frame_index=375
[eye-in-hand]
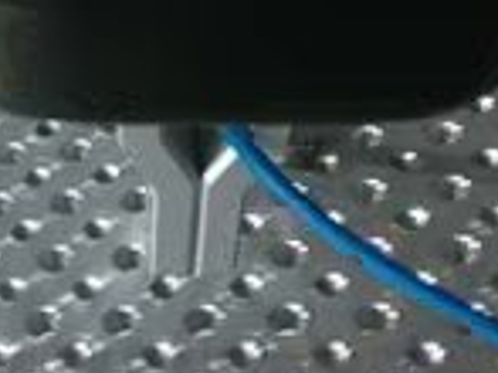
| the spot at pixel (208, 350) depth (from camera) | 0.242 metres |
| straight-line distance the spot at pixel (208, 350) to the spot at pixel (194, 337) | 0.005 metres |
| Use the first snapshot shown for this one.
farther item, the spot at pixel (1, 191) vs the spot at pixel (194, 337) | The spot at pixel (1, 191) |
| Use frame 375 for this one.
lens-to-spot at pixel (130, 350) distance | 0.244 metres |
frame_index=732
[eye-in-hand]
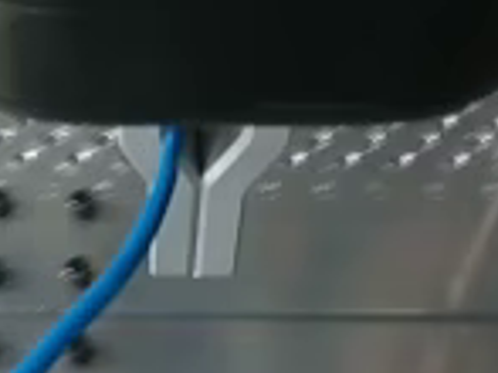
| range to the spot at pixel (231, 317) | 0.335 metres |
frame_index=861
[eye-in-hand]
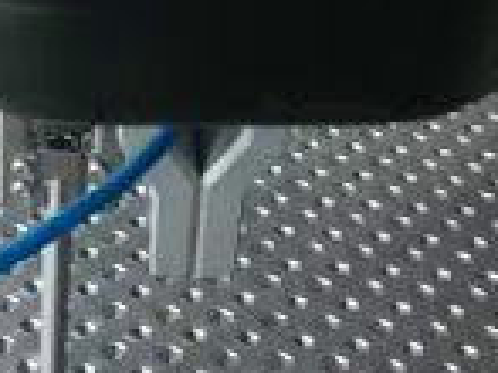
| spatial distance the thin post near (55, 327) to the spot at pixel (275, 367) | 0.109 metres |
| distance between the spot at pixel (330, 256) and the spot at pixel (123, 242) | 0.083 metres |
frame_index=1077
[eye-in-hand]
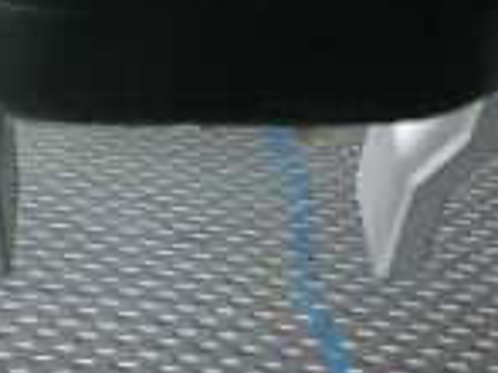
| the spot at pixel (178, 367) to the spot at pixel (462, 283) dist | 0.183 metres |
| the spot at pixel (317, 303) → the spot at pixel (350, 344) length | 0.035 metres |
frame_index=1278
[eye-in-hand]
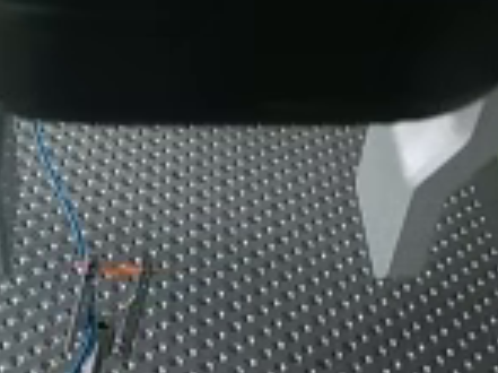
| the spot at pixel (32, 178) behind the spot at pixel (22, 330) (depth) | 0.124 metres |
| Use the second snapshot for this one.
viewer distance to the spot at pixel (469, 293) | 0.353 metres |
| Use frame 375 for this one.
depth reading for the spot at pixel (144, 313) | 0.251 metres |
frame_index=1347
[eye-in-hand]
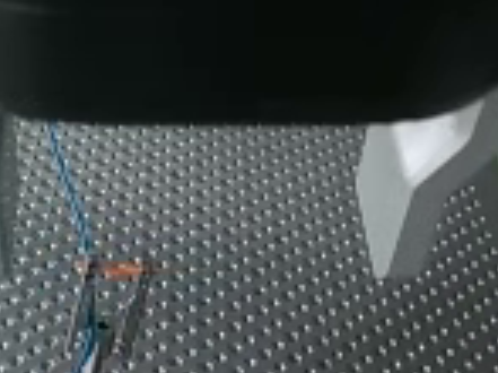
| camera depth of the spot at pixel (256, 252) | 0.759 metres |
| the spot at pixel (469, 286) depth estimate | 0.792 metres |
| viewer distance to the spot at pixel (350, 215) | 0.827 metres |
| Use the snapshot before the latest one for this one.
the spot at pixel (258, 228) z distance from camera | 0.784 metres |
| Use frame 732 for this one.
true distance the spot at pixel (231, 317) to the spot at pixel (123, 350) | 0.038 metres |
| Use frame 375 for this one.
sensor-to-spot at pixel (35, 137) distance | 0.297 metres |
